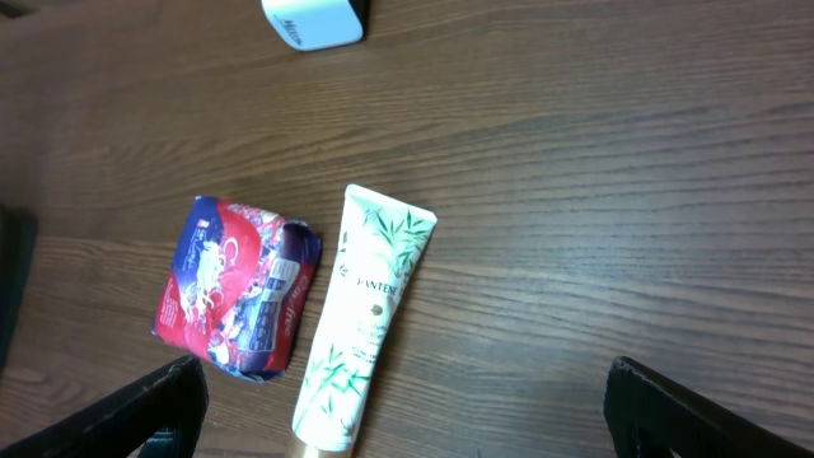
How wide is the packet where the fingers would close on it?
119 mm
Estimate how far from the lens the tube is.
304 mm
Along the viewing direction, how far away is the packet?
326 mm
